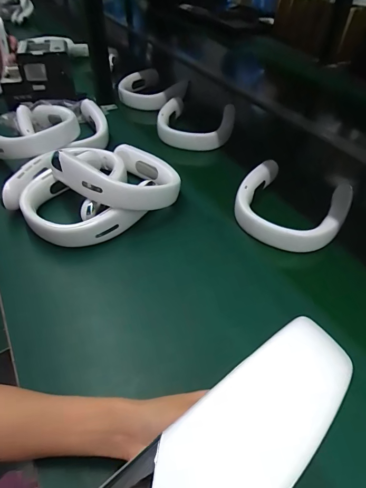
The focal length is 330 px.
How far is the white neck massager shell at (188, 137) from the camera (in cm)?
83.7
